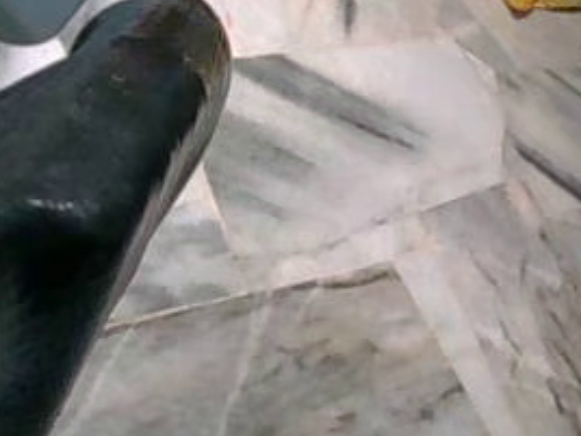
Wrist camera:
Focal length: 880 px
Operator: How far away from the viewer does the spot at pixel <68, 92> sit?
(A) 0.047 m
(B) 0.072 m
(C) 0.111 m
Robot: B
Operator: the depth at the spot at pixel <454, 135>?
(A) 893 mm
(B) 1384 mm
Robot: B
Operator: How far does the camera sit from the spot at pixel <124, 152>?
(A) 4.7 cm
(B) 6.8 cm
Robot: B
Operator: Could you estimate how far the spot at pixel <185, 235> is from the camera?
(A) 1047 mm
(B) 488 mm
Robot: A
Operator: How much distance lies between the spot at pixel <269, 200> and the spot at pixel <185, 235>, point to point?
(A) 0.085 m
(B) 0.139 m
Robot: B
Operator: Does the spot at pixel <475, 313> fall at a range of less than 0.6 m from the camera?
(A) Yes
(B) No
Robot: B
